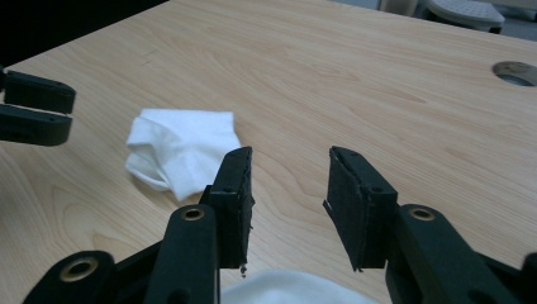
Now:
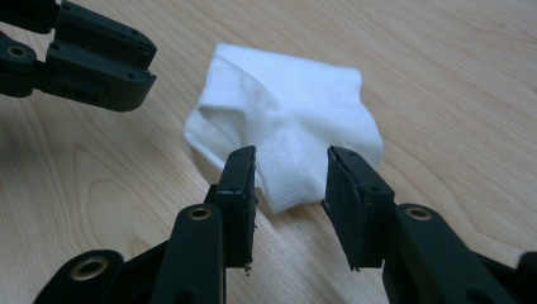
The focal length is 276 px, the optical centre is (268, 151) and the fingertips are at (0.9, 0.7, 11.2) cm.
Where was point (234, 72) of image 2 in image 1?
[147, 123]
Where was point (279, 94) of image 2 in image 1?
[181, 133]
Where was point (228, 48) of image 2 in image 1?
[149, 111]
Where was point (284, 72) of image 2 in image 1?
[184, 120]
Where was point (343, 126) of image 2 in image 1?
[221, 146]
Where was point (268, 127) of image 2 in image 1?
[171, 152]
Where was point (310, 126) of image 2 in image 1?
[202, 149]
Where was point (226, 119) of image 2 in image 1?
[145, 151]
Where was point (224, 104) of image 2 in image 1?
[140, 141]
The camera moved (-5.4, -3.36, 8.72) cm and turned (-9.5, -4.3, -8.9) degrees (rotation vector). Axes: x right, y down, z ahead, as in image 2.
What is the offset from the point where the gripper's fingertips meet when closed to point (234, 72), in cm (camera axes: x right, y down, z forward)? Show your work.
Match in image 1: (147, 123)
Lens distortion: small
With the camera's turn undone = (147, 123) rotated by (9.5, 4.3, 8.9) degrees = (176, 60)
Parallax in x = 176 − 234 = -58 px
Pixels from centre = 176 − 268 = -92 px
Depth = (focal length × move right − pixels from centre × move ahead) / parallax = (276 × (-5.4) − (-92) × 8.72) / (-58) = (-1490.4 − (-802.24)) / (-58) = -688.16 / (-58) = 11.9 cm
Right of the camera = (x − centre x) × depth / focal length = (234 − 268) × 11.9 / 276 = -1.5 cm
Down from the camera = (y − centre y) × depth / focal length = (72 − 151) × 11.9 / 276 = -3.4 cm
From the fingertips = (right, down, depth) − fingertips = (-1.5, -3.4, 11.9) − (0.9, 0.7, 11.2) = (-2.4, -4.1, 0.7) cm
Between the fingers? no
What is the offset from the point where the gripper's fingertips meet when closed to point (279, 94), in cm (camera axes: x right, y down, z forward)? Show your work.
Match in image 1: (181, 133)
Lens distortion: small
With the camera's turn undone = (181, 133) rotated by (9.5, 4.3, 8.9) degrees = (209, 75)
Parallax in x = 209 − 279 = -70 px
Pixels from centre = 209 − 268 = -59 px
Depth = (focal length × move right − pixels from centre × move ahead) / parallax = (276 × (-5.4) − (-59) × 8.72) / (-70) = (-1490.4 − (-514.48)) / (-70) = -975.92 / (-70) = 13.9 cm
Right of the camera = (x − centre x) × depth / focal length = (279 − 268) × 13.9 / 276 = 0.6 cm
Down from the camera = (y − centre y) × depth / focal length = (94 − 151) × 13.9 / 276 = -2.9 cm
From the fingertips = (right, down, depth) − fingertips = (0.6, -2.9, 13.9) − (0.9, 0.7, 11.2) = (-0.3, -3.6, 2.7) cm
Between the fingers? no
